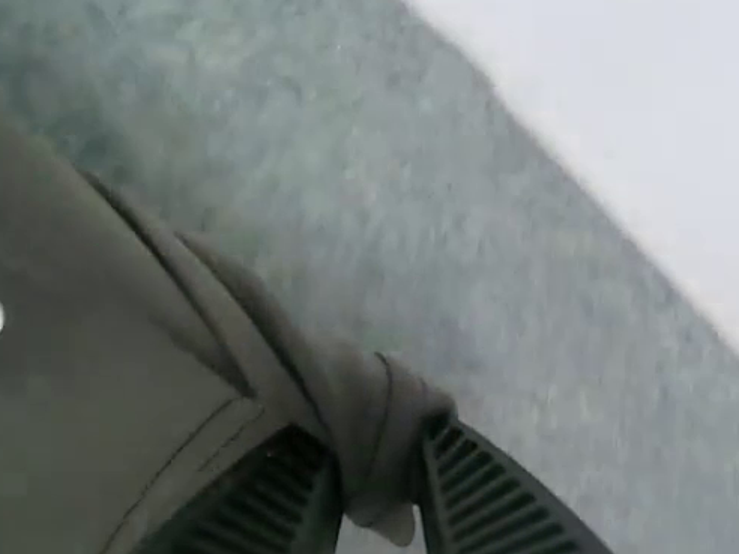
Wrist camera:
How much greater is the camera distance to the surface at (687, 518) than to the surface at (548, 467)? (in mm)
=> roughly 58 mm
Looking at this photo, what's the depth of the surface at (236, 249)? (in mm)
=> roughly 303 mm
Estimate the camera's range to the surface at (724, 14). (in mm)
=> roughly 330 mm
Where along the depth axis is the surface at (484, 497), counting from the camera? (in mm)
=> roughly 98 mm
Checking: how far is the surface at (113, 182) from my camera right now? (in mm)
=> roughly 280 mm
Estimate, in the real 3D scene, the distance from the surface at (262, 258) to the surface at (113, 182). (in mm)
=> roughly 67 mm
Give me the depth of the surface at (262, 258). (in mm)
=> roughly 309 mm
